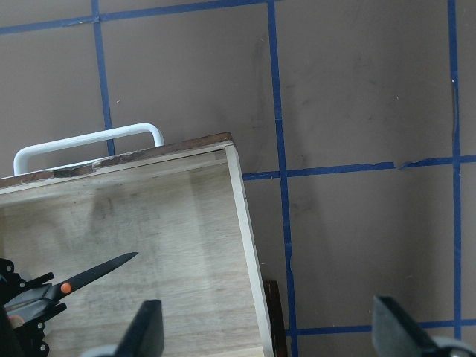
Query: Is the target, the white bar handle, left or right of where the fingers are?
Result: left
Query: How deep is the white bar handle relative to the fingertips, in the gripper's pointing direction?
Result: 0.216 m
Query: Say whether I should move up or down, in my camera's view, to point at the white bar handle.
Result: up
